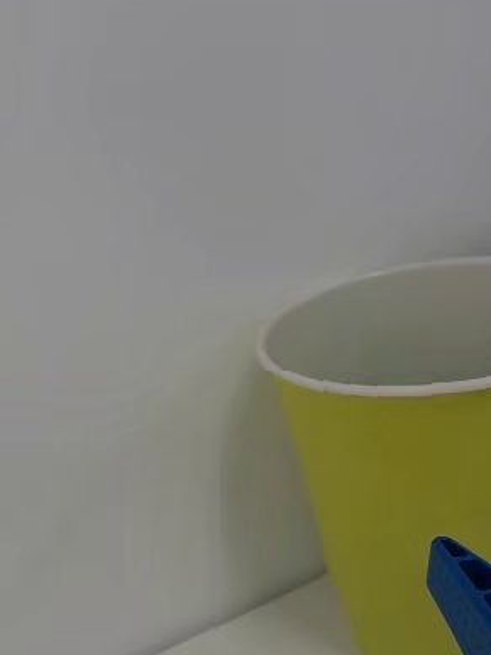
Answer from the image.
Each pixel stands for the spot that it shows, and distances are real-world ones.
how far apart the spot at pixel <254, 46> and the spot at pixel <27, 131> 0.151 meters.
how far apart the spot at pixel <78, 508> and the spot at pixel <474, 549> 0.249 meters.
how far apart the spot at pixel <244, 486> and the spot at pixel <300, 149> 0.241 meters.
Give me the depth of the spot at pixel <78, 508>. 0.438 meters.
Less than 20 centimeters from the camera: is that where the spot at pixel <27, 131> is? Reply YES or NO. NO.
